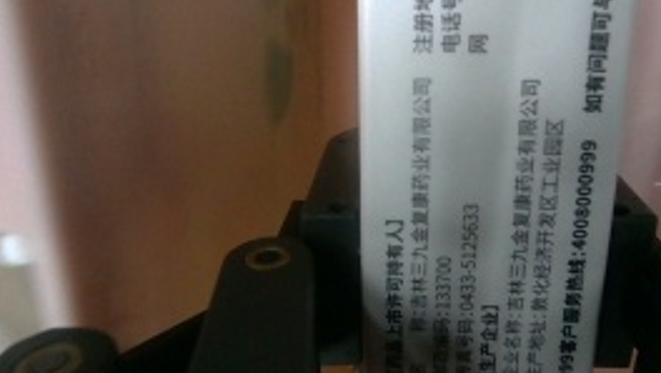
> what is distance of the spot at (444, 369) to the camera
About 3.0 inches.
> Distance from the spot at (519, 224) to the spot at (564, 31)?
Looks like 1.0 inches.
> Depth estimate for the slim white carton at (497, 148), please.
2.6 inches or so.
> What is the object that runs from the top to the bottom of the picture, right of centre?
It is a pale white or grey medicine package, probably a carton, printed with Chinese text.
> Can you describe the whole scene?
A pale package covered in dark Chinese print stands in front of black gripper parts, with its text turned sideways. Behind it is a blurry, dim background in brownish and pinkish tones.
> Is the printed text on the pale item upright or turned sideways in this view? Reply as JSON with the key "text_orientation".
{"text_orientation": "sideways"}
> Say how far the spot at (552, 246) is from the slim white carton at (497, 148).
About 0.6 inches.
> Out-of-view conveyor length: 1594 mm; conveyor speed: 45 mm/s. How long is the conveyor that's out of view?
1594 mm
